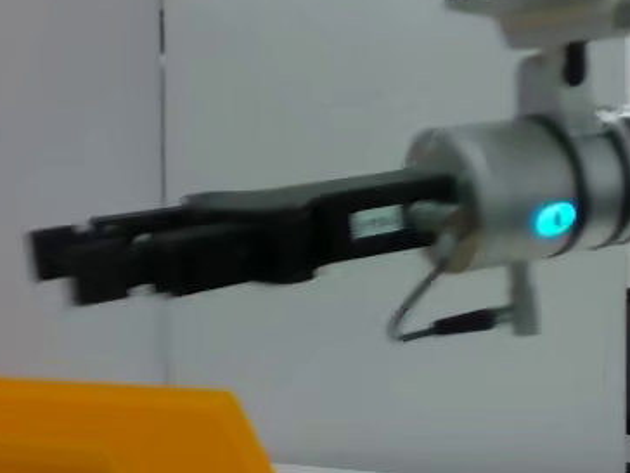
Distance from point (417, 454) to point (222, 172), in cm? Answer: 29.8 cm
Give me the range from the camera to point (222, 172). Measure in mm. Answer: 934 mm
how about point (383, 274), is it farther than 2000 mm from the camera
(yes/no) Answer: no
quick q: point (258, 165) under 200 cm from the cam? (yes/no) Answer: yes
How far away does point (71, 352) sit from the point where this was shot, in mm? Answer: 796 mm
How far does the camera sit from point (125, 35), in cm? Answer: 87.6 cm
